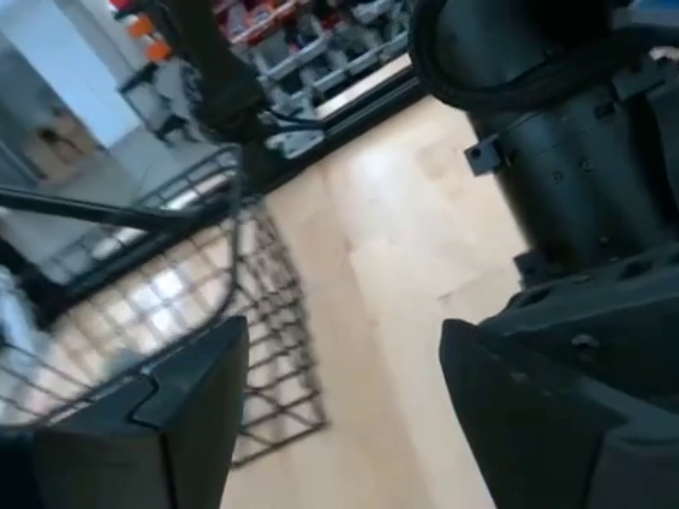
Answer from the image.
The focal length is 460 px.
How far back from the lens is the surface at (444, 481)? Answer in m.
Answer: 0.205 m
How far back from the lens is the surface at (350, 108)? Answer in m.
Answer: 0.521 m
How far back from the lens is the surface at (296, 303)? Answer in m.
Answer: 0.343 m
How far back from the lens is the surface at (592, 55)? Answer in m.
Answer: 0.124 m
How far back from the lens is the surface at (335, 135)? Answer in m.
Answer: 0.503 m
How far back from the lens is the surface at (676, 197)? Answer in m.
Answer: 0.121 m
